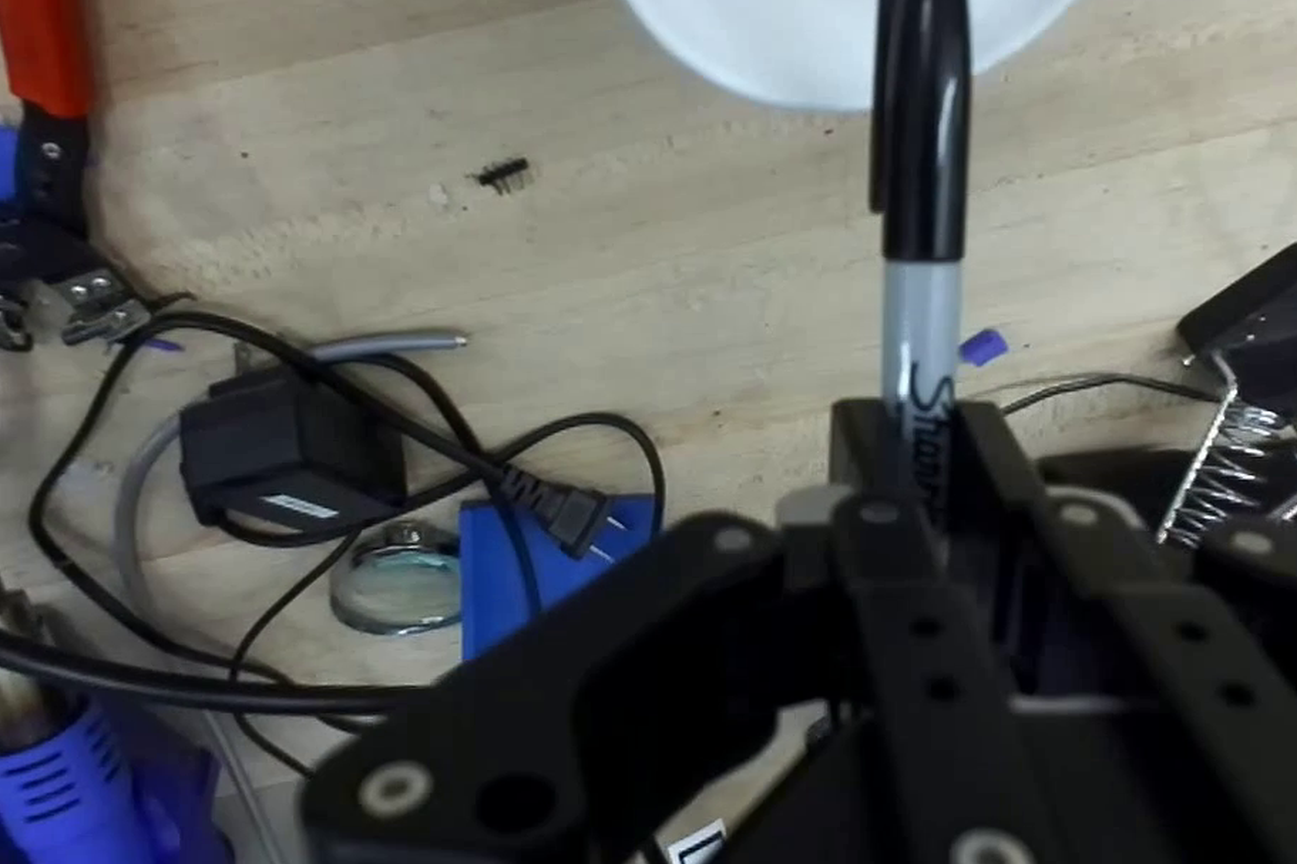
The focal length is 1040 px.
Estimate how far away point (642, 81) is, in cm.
29.0
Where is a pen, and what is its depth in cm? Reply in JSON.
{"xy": [926, 56], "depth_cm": 14.9}
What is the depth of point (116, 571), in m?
0.400
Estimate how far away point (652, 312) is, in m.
0.352
